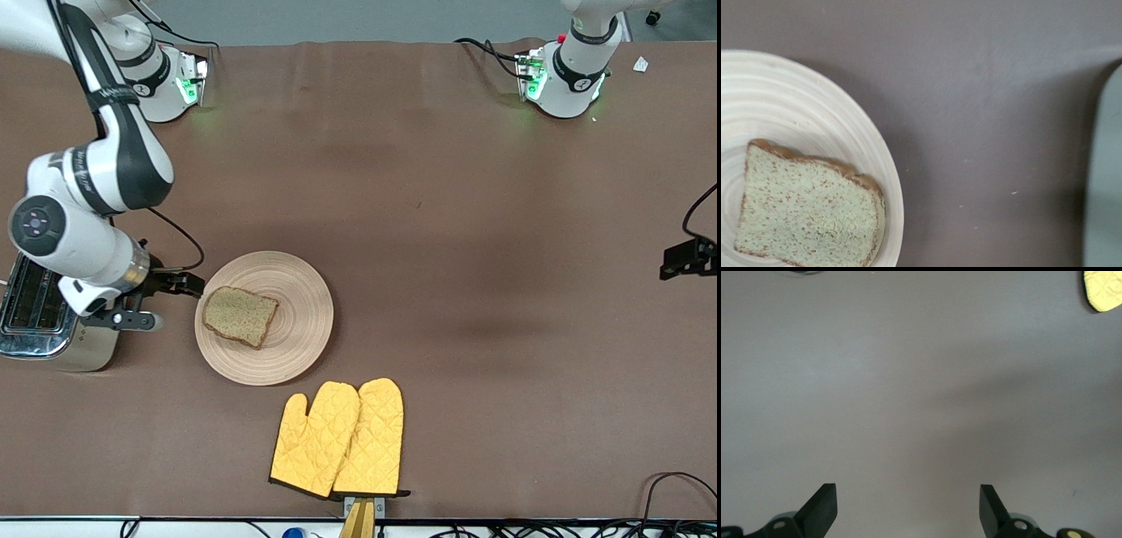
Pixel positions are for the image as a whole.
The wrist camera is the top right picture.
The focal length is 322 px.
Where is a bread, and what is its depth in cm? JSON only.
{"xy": [811, 216], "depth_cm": 30.8}
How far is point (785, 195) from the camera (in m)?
0.31
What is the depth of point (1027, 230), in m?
0.33
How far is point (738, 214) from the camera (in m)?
0.34
